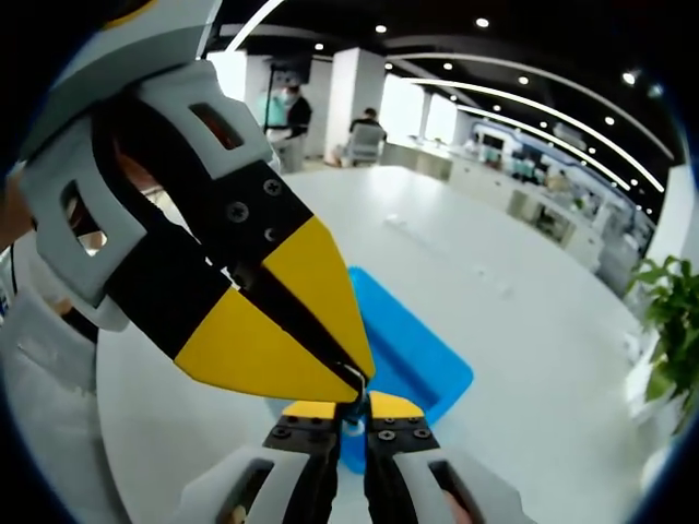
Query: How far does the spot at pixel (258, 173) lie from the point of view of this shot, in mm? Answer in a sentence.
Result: The spot at pixel (258, 173) sits 66 millimetres from the camera.
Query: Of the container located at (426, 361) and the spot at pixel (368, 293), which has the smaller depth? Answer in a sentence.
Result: In this photo, of the container located at (426, 361) and the spot at pixel (368, 293), the one closer to the camera is the container located at (426, 361).
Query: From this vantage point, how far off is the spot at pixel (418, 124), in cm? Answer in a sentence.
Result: The depth of the spot at pixel (418, 124) is 399.8 centimetres.
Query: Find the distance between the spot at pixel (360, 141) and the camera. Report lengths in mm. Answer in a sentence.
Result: The range from the camera to the spot at pixel (360, 141) is 2302 millimetres.
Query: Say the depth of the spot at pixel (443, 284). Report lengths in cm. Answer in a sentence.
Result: Relative to the camera, the spot at pixel (443, 284) sits at a depth of 35.2 centimetres.
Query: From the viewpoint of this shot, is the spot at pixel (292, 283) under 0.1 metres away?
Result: Yes.
